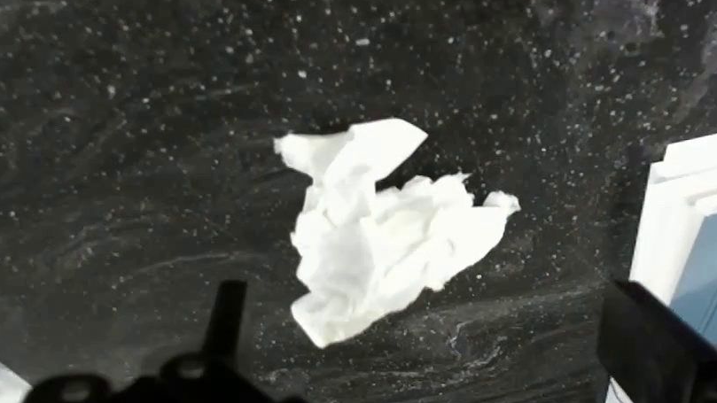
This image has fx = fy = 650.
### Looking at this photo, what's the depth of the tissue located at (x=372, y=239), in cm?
25.5 centimeters

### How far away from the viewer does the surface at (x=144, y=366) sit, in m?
0.303 meters

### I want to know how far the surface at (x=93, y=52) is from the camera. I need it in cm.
17.7 centimeters

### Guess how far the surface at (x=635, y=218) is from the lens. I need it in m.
0.269 meters

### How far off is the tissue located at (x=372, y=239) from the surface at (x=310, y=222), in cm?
2.7 centimeters

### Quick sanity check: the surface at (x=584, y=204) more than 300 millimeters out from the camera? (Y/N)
N

